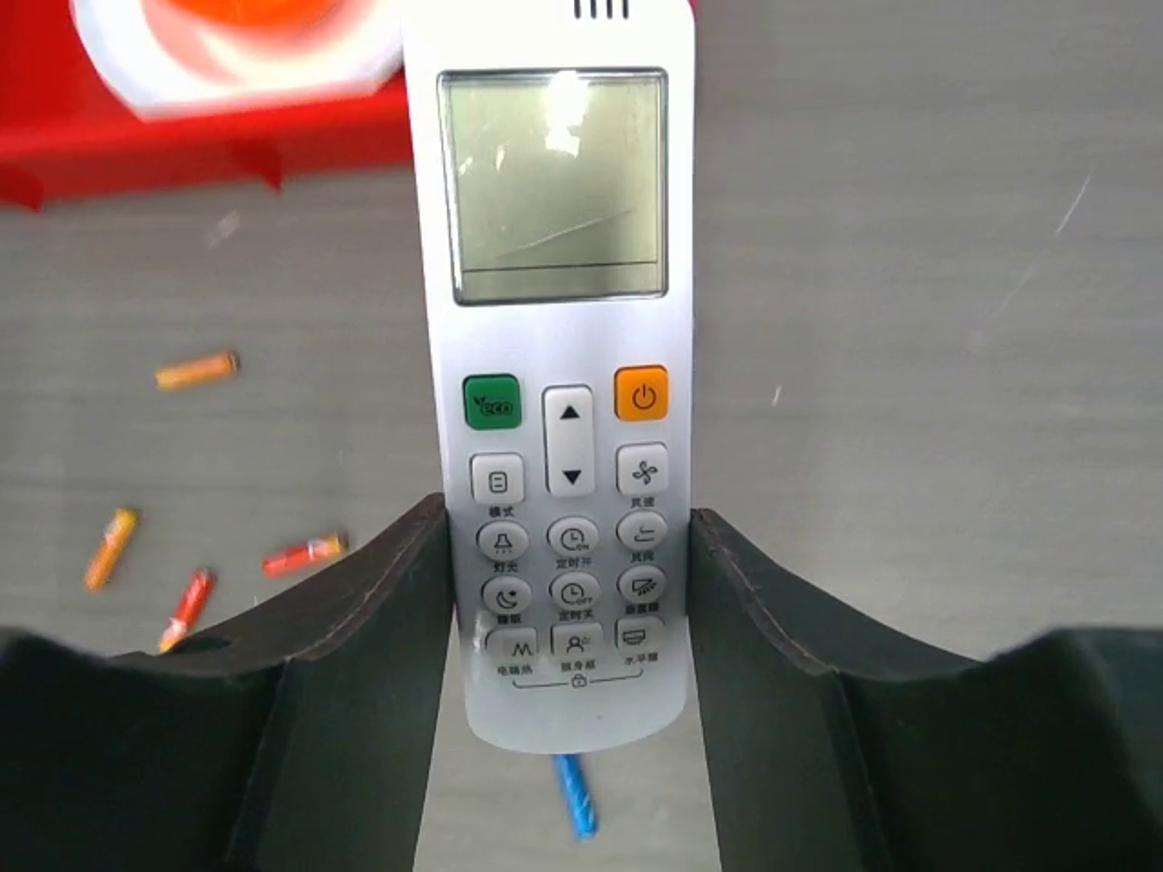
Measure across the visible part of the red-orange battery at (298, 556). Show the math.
True span ≈ 4.3 cm
Edges: (262, 569), (346, 541)
Apparent span = √((346 − 262)² + (569 − 541)²) = 89 px
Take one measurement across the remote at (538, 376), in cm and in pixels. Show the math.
True span ≈ 4.5 cm
Edges: (433, 376), (691, 376)
Apparent span = 691 − 433 = 258 px
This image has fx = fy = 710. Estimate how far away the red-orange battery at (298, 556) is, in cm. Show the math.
Depth = focal length × true span ÷ apparent span = 710 × 4.3 ÷ 89 = 34.3 cm
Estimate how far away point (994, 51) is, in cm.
34.2
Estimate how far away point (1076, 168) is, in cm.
33.1
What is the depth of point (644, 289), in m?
0.121
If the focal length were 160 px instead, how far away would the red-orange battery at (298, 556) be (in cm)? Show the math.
Depth = focal length × true span ÷ apparent span = 160 × 4.3 ÷ 89 = 7.7 cm
